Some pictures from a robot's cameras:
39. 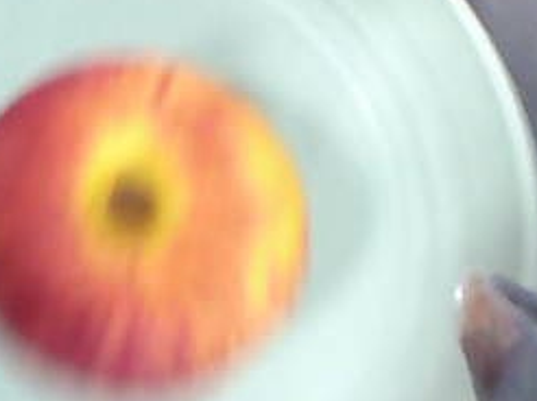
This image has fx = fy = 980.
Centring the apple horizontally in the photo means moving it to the right.
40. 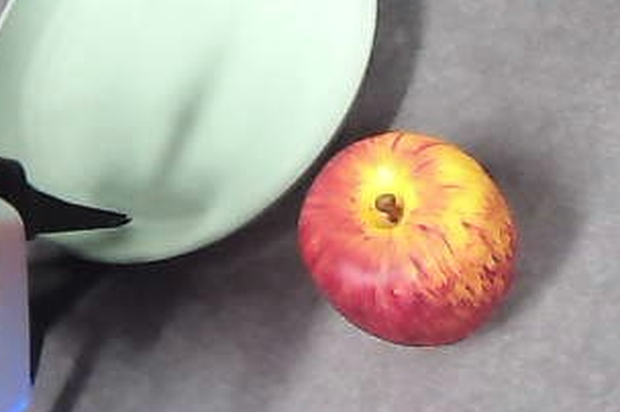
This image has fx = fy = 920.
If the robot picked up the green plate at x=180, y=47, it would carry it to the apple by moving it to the right in the frame.
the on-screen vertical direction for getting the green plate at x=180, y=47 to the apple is down
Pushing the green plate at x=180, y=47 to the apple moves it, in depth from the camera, closer
